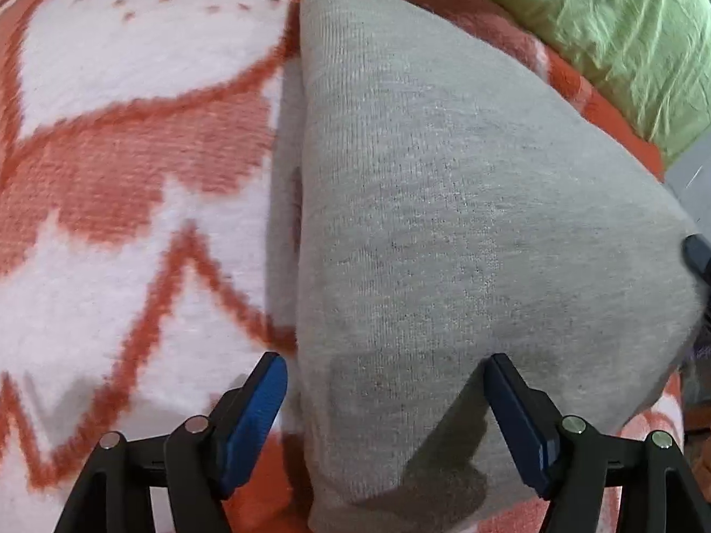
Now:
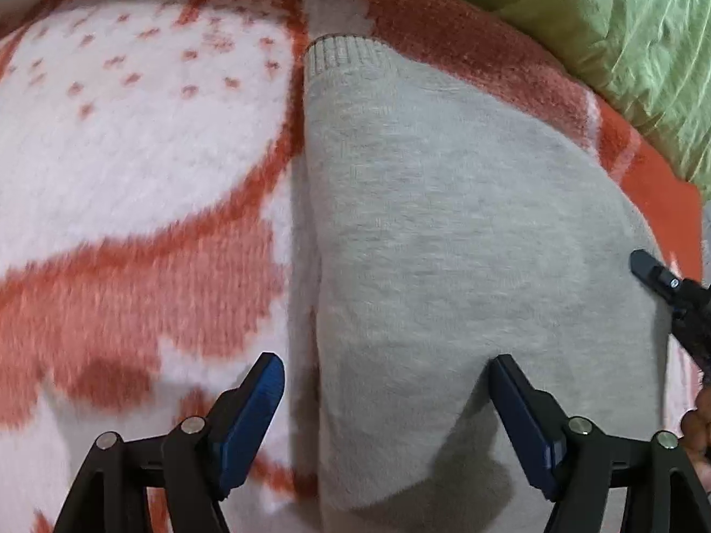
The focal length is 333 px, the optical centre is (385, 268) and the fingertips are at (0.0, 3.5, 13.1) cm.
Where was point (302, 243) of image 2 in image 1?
[293, 119]
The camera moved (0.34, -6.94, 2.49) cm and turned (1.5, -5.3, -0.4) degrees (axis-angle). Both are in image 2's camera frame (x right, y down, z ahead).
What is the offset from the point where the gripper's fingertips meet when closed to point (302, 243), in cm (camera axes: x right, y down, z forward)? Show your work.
Match in image 1: (293, 119)
Lens distortion: too large to triangulate
Estimated depth ~ 14.2 cm
Right of the camera = (x - centre x) * depth / focal length = (302 - 385) * 14.2 / 333 = -3.5 cm
Down from the camera = (y - centre y) * depth / focal length = (243 - 268) * 14.2 / 333 = -1.1 cm
From the fingertips = (right, down, depth) - fingertips = (-3.5, -1.1, 14.2) - (0.0, 3.5, 13.1) = (-3.5, -4.6, 1.1) cm
Would closing now pinch that exact spot? no
